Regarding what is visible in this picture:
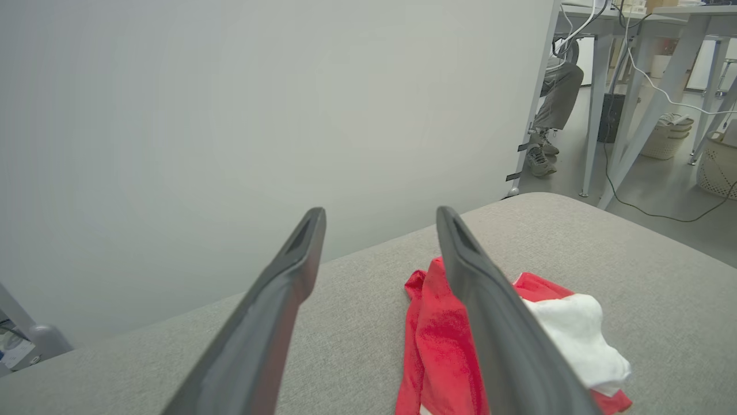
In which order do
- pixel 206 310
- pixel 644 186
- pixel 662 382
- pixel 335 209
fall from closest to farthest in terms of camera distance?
pixel 662 382
pixel 206 310
pixel 335 209
pixel 644 186

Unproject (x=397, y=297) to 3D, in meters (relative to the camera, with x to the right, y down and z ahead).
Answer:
(0.037, 0.128, 0.359)

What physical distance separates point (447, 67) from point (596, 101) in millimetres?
1191

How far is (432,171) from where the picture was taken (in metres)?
0.714

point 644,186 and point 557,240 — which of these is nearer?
point 557,240

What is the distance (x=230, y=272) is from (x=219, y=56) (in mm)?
422

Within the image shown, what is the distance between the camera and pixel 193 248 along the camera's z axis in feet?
1.793

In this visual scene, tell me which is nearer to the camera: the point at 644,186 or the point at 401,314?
the point at 401,314

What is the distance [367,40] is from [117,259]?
60.8cm

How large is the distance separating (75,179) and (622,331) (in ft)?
2.559

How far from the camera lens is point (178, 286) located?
0.568 metres

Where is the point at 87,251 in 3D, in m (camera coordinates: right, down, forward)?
(-0.492, 0.096, 0.472)

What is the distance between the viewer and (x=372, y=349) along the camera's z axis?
29.4 centimetres

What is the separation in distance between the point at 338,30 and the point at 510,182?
2.197 feet

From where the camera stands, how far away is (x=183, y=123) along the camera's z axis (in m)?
0.450

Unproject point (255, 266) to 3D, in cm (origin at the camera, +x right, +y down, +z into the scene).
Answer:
(-24.7, 15.4, 61.9)

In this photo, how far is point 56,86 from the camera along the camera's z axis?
0.366 meters

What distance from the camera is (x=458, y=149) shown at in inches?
28.28

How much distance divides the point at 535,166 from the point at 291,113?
60.07 inches

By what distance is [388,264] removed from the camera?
421 mm

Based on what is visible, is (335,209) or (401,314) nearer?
(401,314)

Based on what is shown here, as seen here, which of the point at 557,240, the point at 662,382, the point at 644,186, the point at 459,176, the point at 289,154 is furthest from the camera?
the point at 644,186

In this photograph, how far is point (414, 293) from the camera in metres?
0.339
